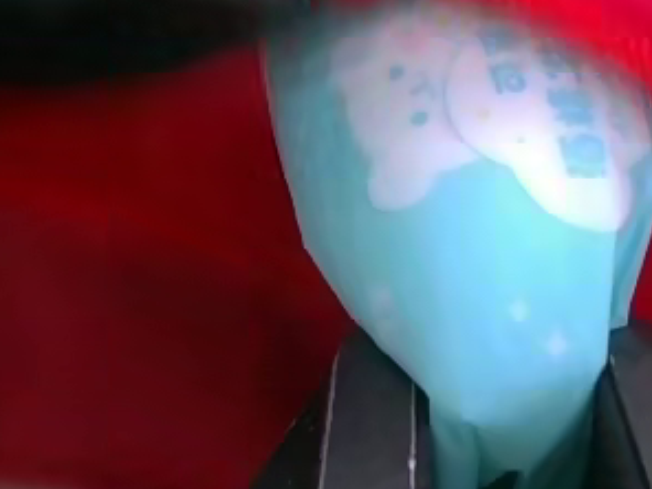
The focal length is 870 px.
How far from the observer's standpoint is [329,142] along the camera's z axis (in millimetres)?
75

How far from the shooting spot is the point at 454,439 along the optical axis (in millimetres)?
67

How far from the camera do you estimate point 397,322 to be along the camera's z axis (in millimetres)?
69

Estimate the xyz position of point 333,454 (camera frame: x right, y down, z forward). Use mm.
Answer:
(1, 16, 64)

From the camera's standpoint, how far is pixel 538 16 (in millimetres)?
74

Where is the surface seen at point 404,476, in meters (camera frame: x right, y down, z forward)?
(0.006, 0.017, 0.061)

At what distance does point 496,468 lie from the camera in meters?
0.069

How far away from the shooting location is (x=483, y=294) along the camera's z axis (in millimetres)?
66

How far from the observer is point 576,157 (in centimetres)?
6.9

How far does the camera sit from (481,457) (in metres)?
0.068

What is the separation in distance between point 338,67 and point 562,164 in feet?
0.069

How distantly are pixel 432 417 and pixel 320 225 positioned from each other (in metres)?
0.020

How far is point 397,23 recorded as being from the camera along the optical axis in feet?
0.243

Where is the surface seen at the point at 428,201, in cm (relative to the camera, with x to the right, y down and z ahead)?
(0.8, -0.3, 6.8)
